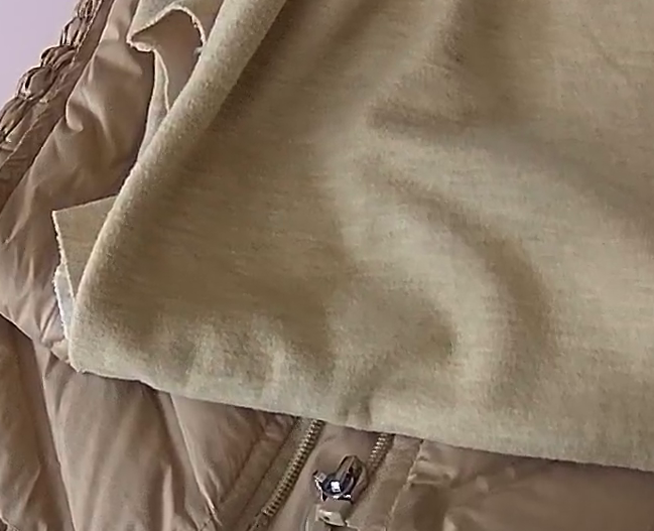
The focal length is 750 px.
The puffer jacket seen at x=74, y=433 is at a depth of 21.4 centimetres.
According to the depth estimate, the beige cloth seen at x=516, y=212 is 20.0 centimetres from the camera.
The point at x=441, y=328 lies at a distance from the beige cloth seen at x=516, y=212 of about 3.8 centimetres.
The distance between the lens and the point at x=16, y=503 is 20.5 centimetres.
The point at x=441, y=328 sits 20.3 centimetres from the camera.
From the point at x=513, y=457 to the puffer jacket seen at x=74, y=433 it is 12.8 centimetres.
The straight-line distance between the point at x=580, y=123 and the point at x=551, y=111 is 0.9 centimetres.
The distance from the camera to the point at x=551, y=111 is 21.8 centimetres.
